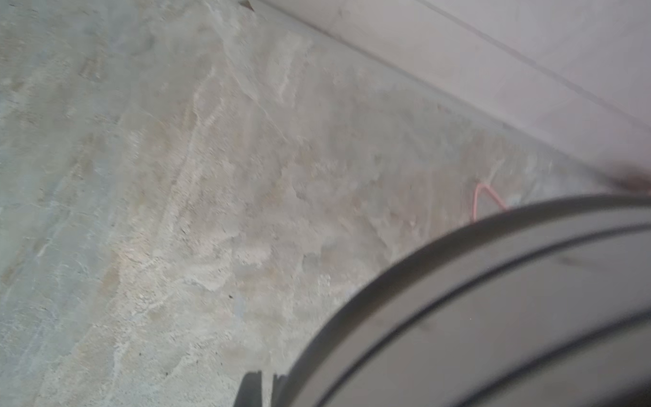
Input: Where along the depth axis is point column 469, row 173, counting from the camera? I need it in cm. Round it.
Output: About 46 cm.
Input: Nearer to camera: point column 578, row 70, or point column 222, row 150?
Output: Point column 222, row 150.
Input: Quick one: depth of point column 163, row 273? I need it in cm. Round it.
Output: The camera is 26 cm from point column 163, row 273.
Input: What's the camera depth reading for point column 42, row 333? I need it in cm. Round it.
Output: 21 cm or so.
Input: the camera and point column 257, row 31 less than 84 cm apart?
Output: yes
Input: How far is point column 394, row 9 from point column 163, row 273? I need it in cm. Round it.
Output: Around 38 cm.
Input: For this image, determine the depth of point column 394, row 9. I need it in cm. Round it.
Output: About 41 cm from the camera.
